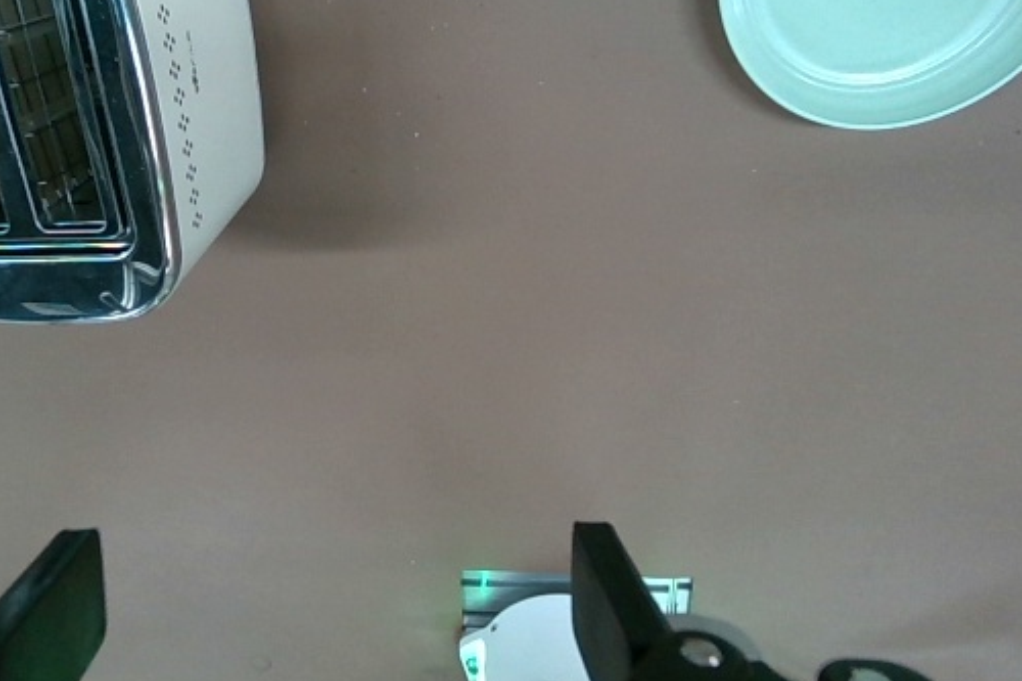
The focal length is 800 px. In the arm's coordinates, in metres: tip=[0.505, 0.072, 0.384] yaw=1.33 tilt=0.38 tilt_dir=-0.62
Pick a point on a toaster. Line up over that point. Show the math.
Toaster: at (174, 54)
Going straight down, the gripper lands at: (460, 83)
Offset right in the picture ≈ -0.131 m
Offset up in the picture ≈ 0.048 m
Picture right, in the arm's axes = (cos(yaw), sin(yaw)) = (cos(1.33), sin(1.33)) = (0.238, 0.971)
Picture up, in the arm's axes = (-sin(yaw), cos(yaw)) = (-0.971, 0.238)
Move = offset right × picture right + offset up × picture up = -0.131 × (0.238, 0.971) + 0.048 × (-0.971, 0.238) = (-0.078, -0.116) m
Goal = tip + move = (0.505, 0.072) + (-0.078, -0.116) = (0.427, -0.044) m
Distance to move = √((-0.078)² + (-0.116)²) = 0.140 m
Already lined up (within 0.02 m)? 0.140 ≥ 0.02, so no
